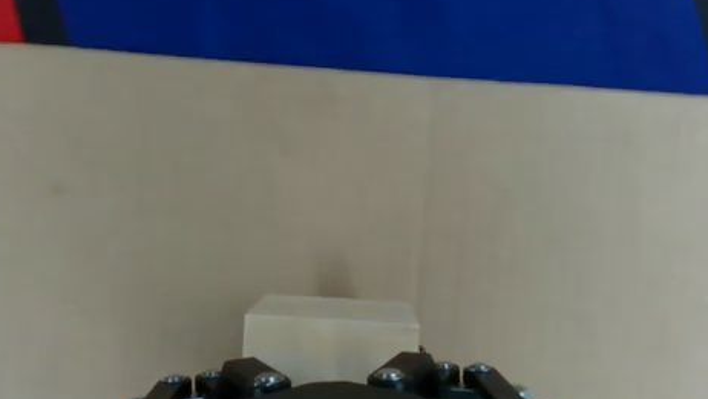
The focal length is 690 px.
**Question:** Which is the more distant of the surface at <285, 338> and the surface at <46, 298>?
**Answer:** surface at <46, 298>

**Question:** Nearer to camera: the surface at <278, 232>, or the surface at <296, 339>?
**Answer:** surface at <296, 339>

**Question:** 70 centimetres — is the surface at <138, 323> closer than that to the camera? Answer yes or no.
**Answer:** Yes.

**Question:** I want to know how far the surface at <177, 267> is from the camera. In cm, please. Leave out the unit.
**Answer:** 31.8

**Question:** Looking at this photo, what's the depth of the surface at <567, 157> in cm? Leave out the unit.
**Answer:** 32.3

**Question:** How far would I have to move to get from the surface at <285, 338> to the surface at <567, 157> in a straight line in cm? Leave out the unit.
**Answer:** 18.2

**Question:** Give me the direct distance from the surface at <296, 339> to the surface at <278, 232>. In cm, please. Leave out the unit.
**Answer:** 12.6

